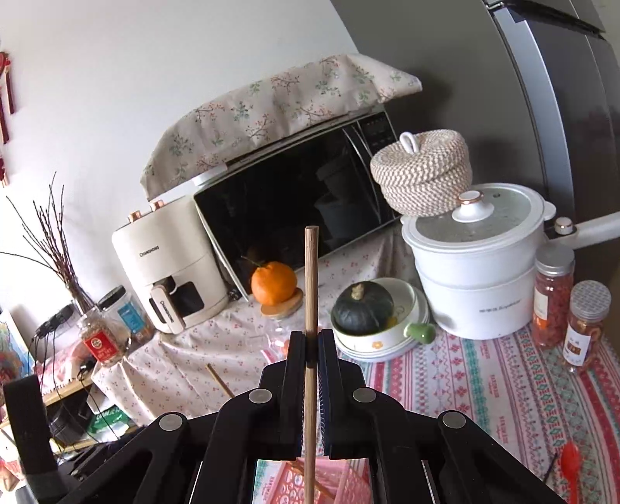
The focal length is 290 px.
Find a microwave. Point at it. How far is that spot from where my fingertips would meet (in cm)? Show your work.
Where the fingertips would meet: pixel (313, 339), depth ≈ 12.9 cm
Microwave: pixel (310, 177), depth ≈ 57.4 cm
Forward = object depth - fingertip depth = 57.4 - 12.9 = 44.5 cm
Right of the fingertips ≈ -0.1 cm
Down from the fingertips ≈ -20.8 cm
Distance = sqrt(forward^2 + right^2 + down^2) = sqrt(44.5^2 + (-0.1)^2 + (-20.8)^2) = 49.1 cm
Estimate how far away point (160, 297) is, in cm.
55.3
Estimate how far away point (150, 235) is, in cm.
56.9
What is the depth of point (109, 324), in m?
0.605
